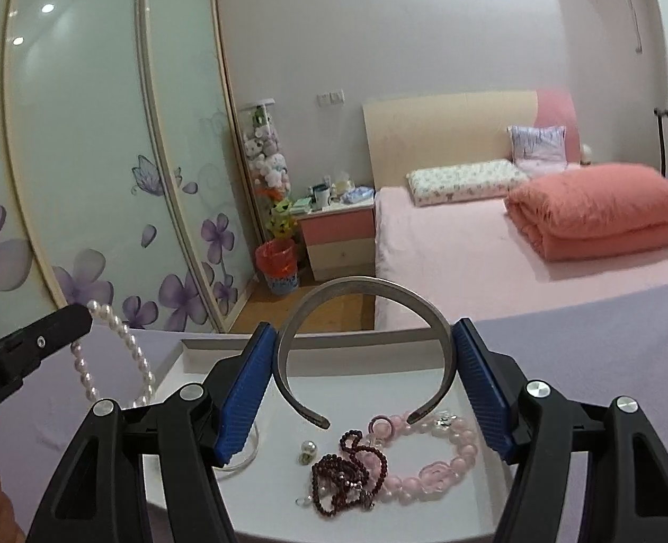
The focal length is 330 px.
Identify whichever of the tray at pixel (180, 375) and the surface at (331, 220) lies farther from the camera.

The surface at (331, 220).

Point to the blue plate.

I can't answer that: there isn't a blue plate in the photo.

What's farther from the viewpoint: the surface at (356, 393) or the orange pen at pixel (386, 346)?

I can't answer that: there isn't an orange pen in the photo.

I'd like the distance from the camera to the sliding wardrobe at pixel (100, 162). I need it in centimeters. A rough figure will do.

97 centimetres.

